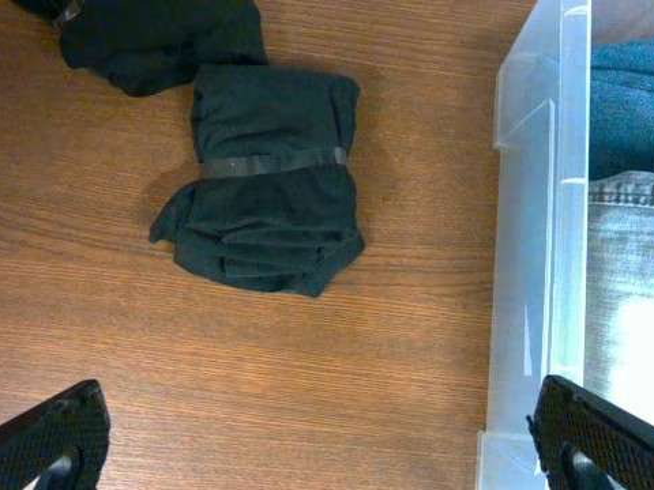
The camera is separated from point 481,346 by 0.318 m.
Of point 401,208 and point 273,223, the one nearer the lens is point 273,223.
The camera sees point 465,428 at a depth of 0.311 m.
